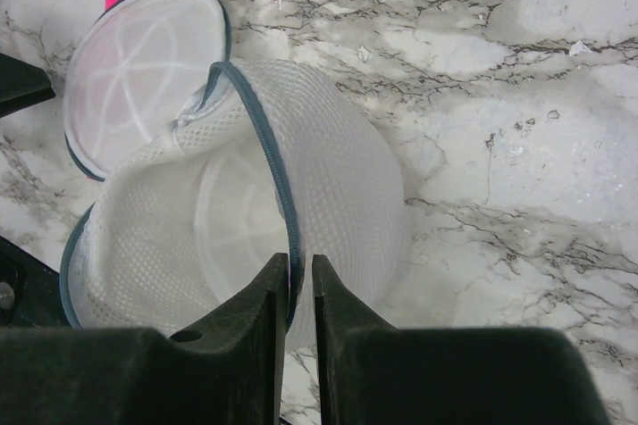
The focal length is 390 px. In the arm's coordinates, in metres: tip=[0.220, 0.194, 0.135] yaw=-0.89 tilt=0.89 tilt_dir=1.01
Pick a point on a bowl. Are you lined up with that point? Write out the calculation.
Bowl: pixel (203, 220)
Where the gripper would land if it went straight down: (372, 231)
Gap right in the picture ~ -0.108 m
Gap up in the picture ~ 0.008 m
Picture right, in the arm's axes = (cos(yaw), sin(yaw)) = (cos(-0.89), sin(-0.89)) = (0.629, -0.777)
Picture up, in the arm's axes = (-sin(yaw), cos(yaw)) = (0.777, 0.629)
Move = gap right * picture right + gap up * picture up = -0.108 * (0.629, -0.777) + 0.008 * (0.777, 0.629) = (-0.062, 0.089) m
Target = tip + move = (0.220, 0.194) + (-0.062, 0.089) = (0.158, 0.283) m
Length of the move = sqrt((-0.062)**2 + 0.089**2) = 0.108 m
Lined up (within 0.02 m)? 0.108 >= 0.02, so no
